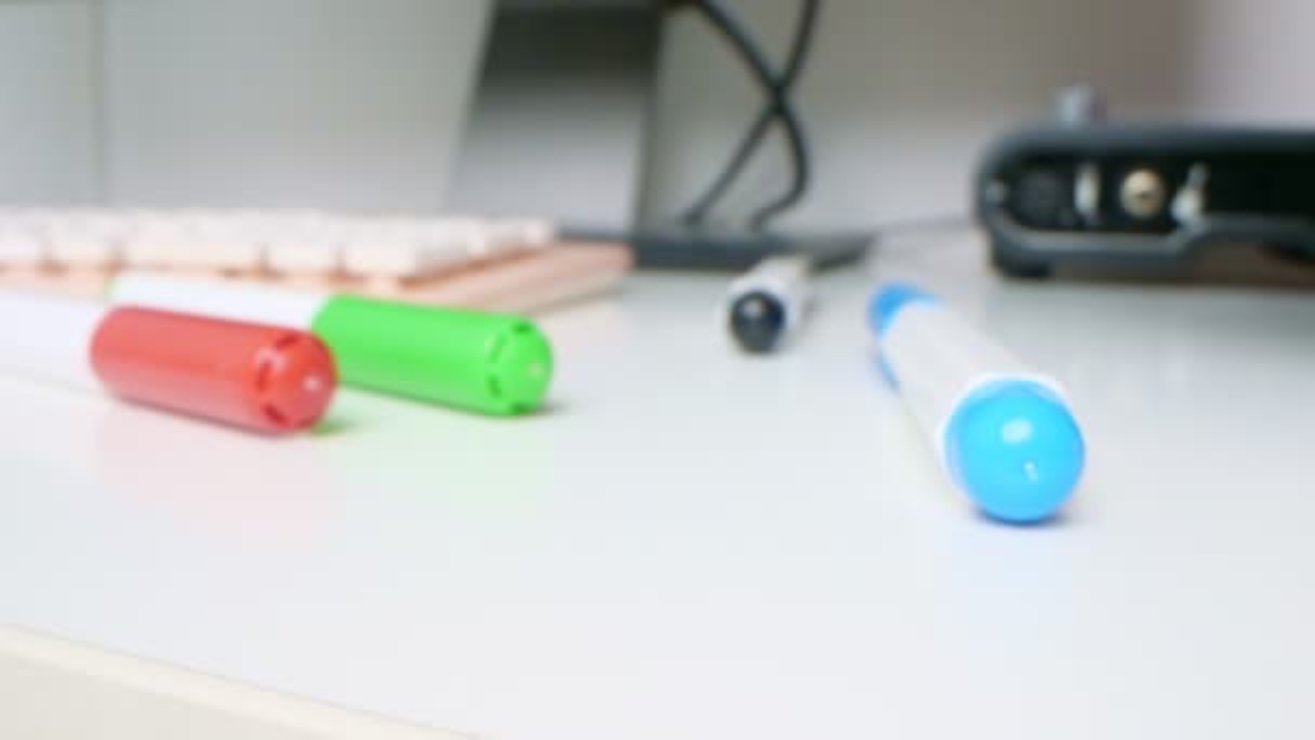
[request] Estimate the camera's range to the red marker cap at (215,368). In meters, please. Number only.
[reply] 0.34
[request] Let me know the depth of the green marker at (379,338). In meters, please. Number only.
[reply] 0.37
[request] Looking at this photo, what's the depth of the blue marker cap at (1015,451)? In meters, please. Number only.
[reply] 0.29
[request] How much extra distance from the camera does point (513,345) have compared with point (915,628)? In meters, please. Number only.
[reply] 0.10
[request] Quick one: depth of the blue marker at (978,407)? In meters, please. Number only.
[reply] 0.29
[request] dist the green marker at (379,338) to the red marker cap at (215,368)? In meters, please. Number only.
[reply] 0.04
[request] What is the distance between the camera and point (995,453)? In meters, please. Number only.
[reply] 0.29
